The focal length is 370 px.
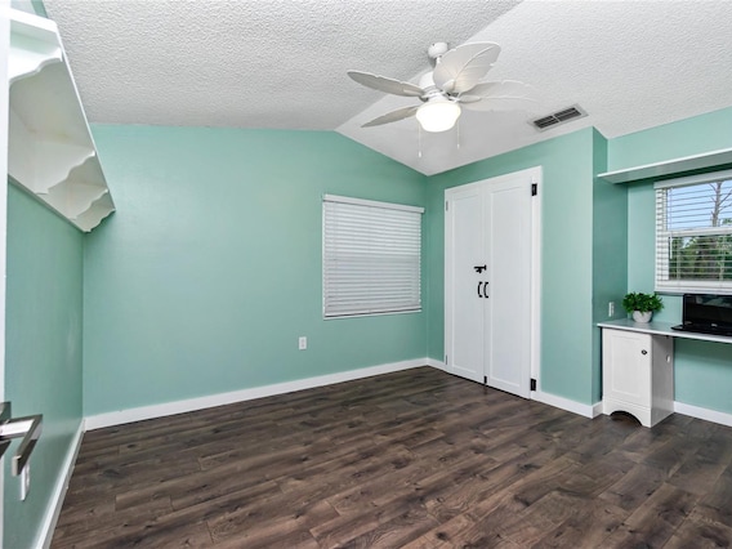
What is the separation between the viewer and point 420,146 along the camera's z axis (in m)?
4.00

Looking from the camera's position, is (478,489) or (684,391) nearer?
(478,489)

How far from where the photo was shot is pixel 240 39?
2023mm

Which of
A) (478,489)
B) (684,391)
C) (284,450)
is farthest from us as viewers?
(684,391)

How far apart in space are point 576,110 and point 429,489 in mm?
2983

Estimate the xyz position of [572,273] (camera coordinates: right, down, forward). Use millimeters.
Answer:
(1831, -6, 3197)

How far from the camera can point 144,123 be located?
3.01 m

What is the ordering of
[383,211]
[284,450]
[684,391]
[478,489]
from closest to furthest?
[478,489] → [284,450] → [684,391] → [383,211]

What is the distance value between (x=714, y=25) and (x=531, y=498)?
2.80 meters

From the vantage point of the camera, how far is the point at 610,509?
6.20 ft

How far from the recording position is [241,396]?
11.4 feet

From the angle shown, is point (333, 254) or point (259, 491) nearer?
point (259, 491)

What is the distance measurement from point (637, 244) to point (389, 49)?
2.87m

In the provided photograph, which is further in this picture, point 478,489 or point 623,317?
point 623,317

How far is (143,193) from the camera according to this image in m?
3.08

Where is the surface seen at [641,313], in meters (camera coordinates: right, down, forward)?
(2.42, 0.34, 3.16)

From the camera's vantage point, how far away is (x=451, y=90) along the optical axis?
6.53 ft

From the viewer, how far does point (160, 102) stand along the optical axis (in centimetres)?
267

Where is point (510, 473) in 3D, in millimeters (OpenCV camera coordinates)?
(897, 1226, 2241)

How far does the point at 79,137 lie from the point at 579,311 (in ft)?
11.7

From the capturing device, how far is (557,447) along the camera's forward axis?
2551 millimetres

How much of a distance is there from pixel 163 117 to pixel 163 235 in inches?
36.9

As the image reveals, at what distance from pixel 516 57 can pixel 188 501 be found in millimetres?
3322
